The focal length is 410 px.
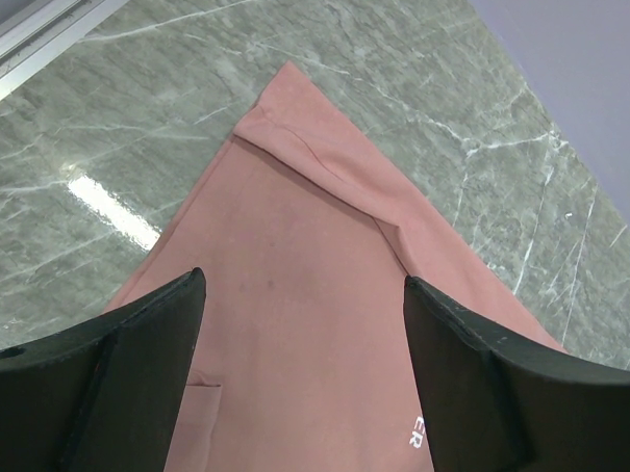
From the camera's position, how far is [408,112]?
16.48 inches

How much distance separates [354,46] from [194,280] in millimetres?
332

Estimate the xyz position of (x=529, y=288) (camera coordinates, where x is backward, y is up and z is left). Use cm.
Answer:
(-48.5, -6.3, -25.8)

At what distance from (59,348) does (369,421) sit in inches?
13.04

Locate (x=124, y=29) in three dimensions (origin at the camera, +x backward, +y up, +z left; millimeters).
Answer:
(-296, 151, 139)

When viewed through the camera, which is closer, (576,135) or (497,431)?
(497,431)

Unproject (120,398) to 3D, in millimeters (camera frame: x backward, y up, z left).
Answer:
(-89, -36, 43)

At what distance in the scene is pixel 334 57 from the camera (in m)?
0.381

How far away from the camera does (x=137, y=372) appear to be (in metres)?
0.097

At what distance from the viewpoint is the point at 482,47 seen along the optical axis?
0.484 m

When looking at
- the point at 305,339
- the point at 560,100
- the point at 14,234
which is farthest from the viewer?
the point at 560,100

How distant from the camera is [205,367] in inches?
11.82

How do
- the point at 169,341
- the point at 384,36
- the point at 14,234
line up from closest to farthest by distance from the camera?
the point at 169,341, the point at 14,234, the point at 384,36

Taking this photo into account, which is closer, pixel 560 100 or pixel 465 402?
pixel 465 402

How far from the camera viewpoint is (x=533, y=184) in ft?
1.662

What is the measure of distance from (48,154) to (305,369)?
24.5 centimetres

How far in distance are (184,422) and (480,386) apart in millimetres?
265

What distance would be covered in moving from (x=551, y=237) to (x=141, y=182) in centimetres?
48.3

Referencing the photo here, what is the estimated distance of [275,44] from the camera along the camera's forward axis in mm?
353

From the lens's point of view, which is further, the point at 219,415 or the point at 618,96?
the point at 618,96

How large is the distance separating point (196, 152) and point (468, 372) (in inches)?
10.84

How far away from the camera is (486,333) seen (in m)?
0.091

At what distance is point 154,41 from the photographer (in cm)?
30.5
